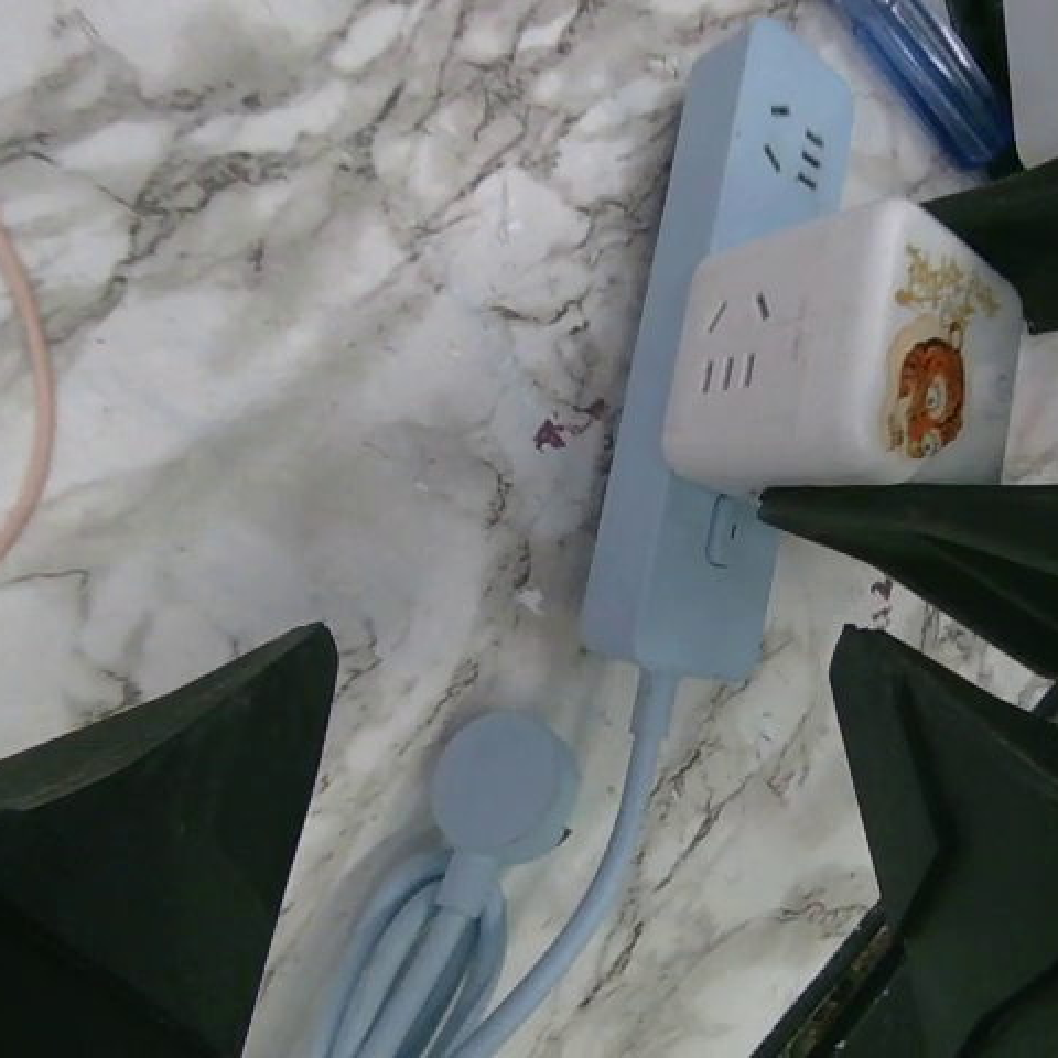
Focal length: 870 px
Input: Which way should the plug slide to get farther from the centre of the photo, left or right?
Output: right
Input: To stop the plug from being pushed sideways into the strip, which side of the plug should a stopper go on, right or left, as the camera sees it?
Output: left
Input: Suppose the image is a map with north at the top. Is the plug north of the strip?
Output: yes
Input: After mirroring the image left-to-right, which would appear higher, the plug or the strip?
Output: the plug
